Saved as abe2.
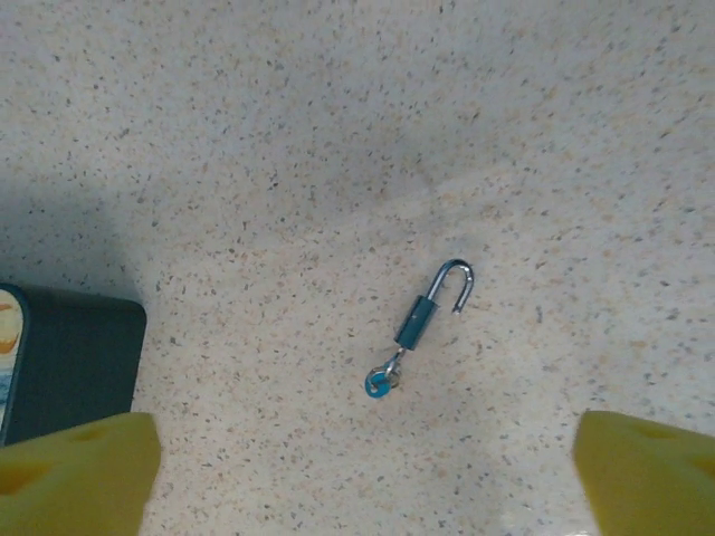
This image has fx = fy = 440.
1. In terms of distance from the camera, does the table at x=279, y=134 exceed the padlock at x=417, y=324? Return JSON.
{"answer": true}
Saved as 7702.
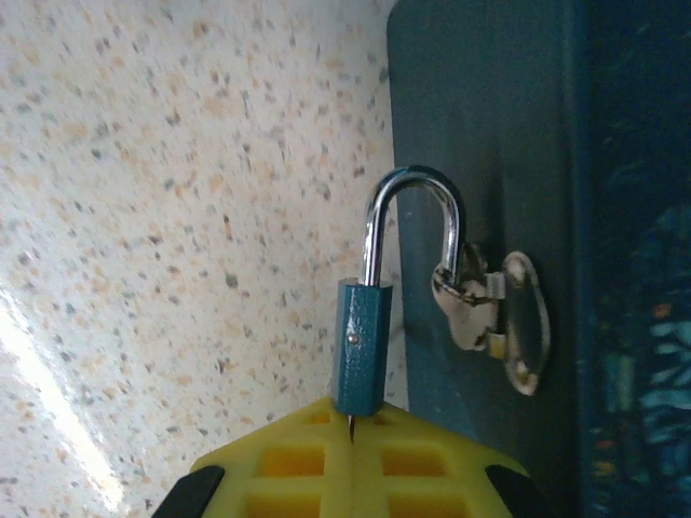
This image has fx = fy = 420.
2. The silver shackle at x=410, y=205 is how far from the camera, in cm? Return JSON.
{"answer_cm": 11.5}
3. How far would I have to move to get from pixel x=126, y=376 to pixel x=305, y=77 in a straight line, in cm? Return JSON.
{"answer_cm": 9.6}
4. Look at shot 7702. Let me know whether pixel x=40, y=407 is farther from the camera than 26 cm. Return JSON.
{"answer": false}
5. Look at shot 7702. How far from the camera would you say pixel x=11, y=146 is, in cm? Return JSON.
{"answer_cm": 10.4}
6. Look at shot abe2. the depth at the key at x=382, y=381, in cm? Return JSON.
{"answer_cm": 21.2}
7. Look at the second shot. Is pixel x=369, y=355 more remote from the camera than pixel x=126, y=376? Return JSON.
{"answer": false}
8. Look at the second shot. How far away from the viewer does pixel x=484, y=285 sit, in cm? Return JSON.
{"answer_cm": 7.4}
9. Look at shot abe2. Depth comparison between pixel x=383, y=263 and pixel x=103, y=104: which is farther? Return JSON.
{"answer": "pixel x=103, y=104"}
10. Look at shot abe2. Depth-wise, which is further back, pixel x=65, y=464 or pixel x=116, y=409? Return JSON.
{"answer": "pixel x=116, y=409"}
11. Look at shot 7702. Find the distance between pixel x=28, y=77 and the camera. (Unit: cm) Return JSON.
{"answer_cm": 10.4}
